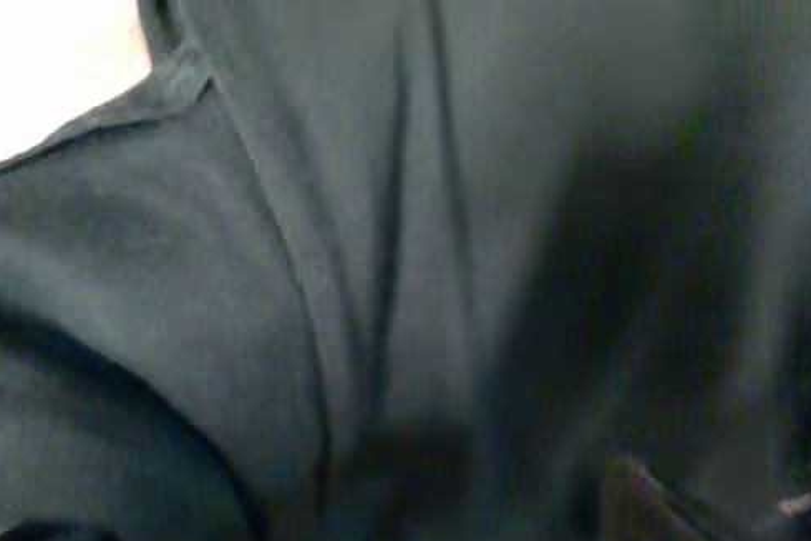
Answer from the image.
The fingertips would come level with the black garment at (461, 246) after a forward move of 3.4 inches.
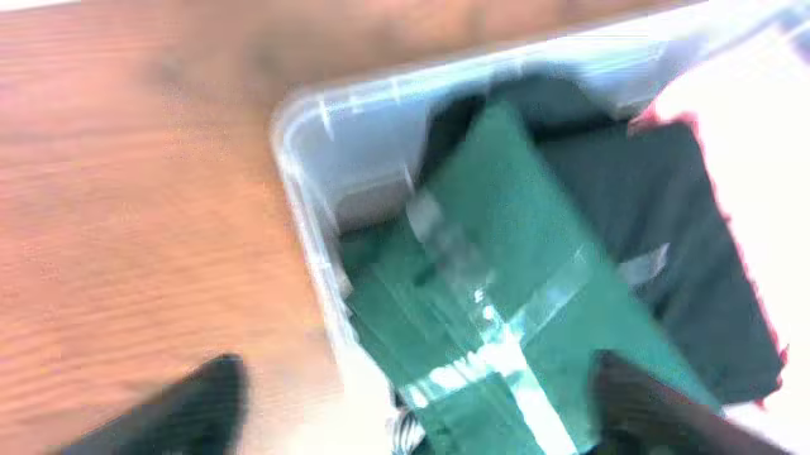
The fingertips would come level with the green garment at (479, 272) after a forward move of 4.4 inches.
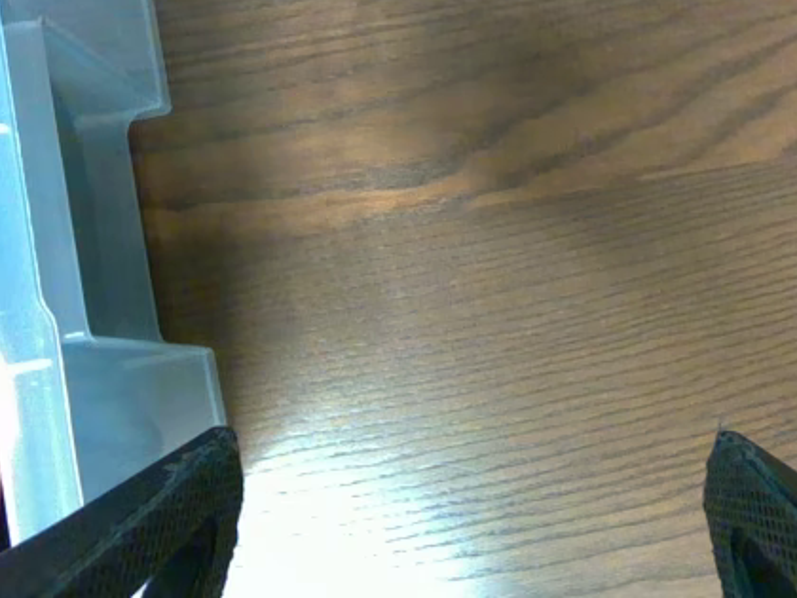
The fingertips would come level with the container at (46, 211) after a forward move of 2.2 inches.
